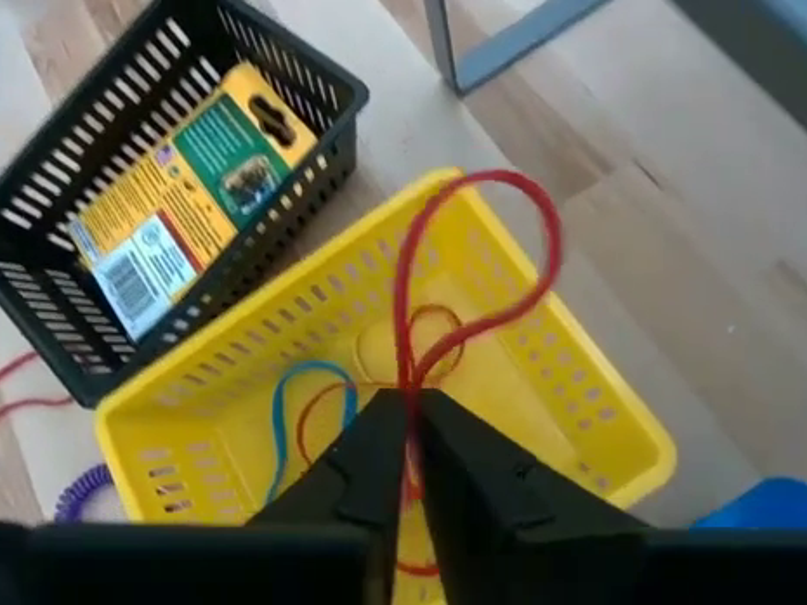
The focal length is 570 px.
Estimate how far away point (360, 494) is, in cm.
6.4
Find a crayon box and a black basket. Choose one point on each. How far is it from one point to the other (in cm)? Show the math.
Crayon box: at (176, 219), depth ~ 24.6 cm
Black basket: at (61, 234), depth ~ 26.7 cm
Offset in the image plane ~ 6.1 cm
Depth offset = 26.7 - 24.6 = 2.1 cm
Total distance = sqrt(offset in the image plane**2 + depth offset**2) = sqrt(6.1**2 + 2.1**2) = 6.5 cm
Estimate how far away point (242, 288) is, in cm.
24.0
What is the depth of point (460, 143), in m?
0.247
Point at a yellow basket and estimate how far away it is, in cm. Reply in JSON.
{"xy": [563, 408], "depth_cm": 19.9}
